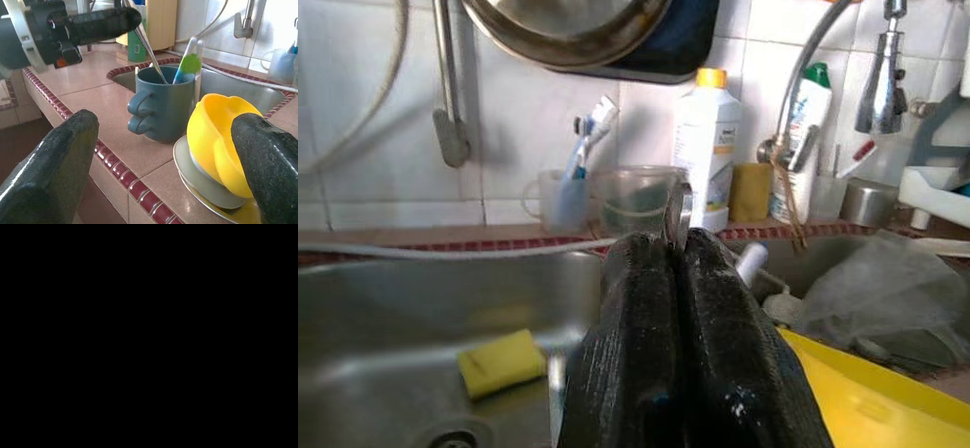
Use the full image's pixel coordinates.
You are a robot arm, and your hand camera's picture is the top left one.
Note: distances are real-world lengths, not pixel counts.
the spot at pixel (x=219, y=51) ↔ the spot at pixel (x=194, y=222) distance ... 65 centimeters
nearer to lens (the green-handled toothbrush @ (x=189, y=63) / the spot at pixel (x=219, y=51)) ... the green-handled toothbrush @ (x=189, y=63)
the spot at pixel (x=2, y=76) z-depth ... 19 centimeters
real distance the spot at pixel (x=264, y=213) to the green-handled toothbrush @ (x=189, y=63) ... 22 centimeters
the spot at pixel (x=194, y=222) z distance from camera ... 19 centimeters
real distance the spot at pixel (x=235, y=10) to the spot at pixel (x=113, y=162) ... 62 centimeters
